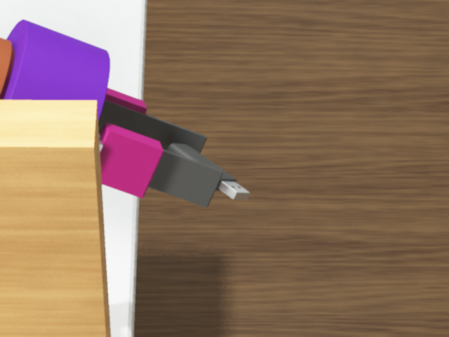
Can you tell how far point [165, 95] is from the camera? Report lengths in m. Depth: 2.33m.
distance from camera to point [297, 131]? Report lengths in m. It's roughly 2.29m from the lens.
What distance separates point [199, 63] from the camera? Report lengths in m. Maybe 2.37m.
